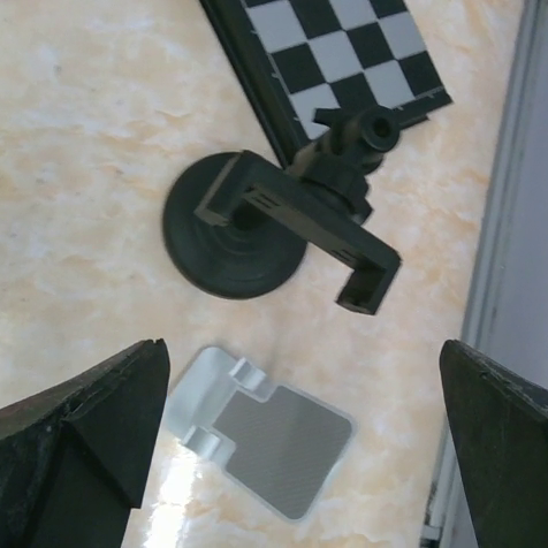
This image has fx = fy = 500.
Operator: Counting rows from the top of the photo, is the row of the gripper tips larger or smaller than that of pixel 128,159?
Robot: larger
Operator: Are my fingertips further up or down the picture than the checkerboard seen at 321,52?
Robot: down
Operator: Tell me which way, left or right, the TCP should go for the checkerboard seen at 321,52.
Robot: right
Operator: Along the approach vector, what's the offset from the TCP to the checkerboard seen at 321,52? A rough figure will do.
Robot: 31 centimetres
